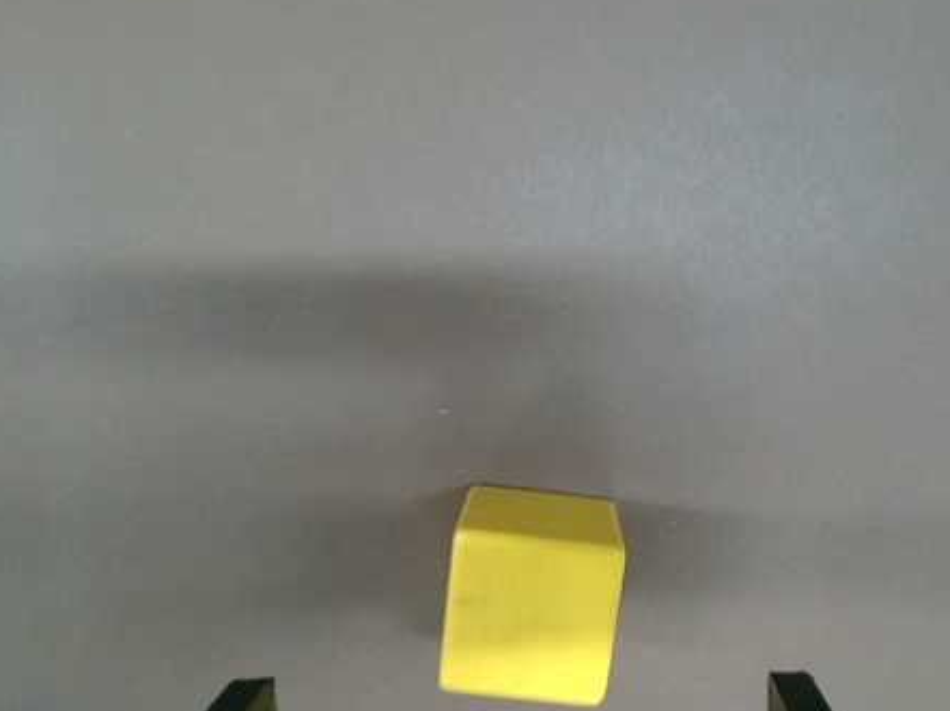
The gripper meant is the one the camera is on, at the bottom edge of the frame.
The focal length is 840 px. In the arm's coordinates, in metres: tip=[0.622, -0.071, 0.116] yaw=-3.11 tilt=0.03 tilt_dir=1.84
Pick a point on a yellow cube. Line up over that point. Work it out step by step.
Yellow cube: pixel (528, 595)
Spot straight below the gripper: (536, 560)
Gap right in the picture ~ -0.002 m
Gap up in the picture ~ -0.010 m
Picture right, in the arm's axes = (cos(yaw), sin(yaw)) = (cos(-3.11), sin(-3.11)) = (-1.000, -0.032)
Picture up, in the arm's axes = (-sin(yaw), cos(yaw)) = (0.032, -1.000)
Move = gap right * picture right + gap up * picture up = -0.002 * (-1.000, -0.032) + (-0.010) * (0.032, -1.000) = (0.002, 0.010) m
Target = tip + move = (0.622, -0.071) + (0.002, 0.010) = (0.624, -0.061) m
Distance to move = sqrt(0.002**2 + 0.010**2) = 0.010 m
Lined up before the move (within 0.02 m)? 0.010 < 0.02, so yes
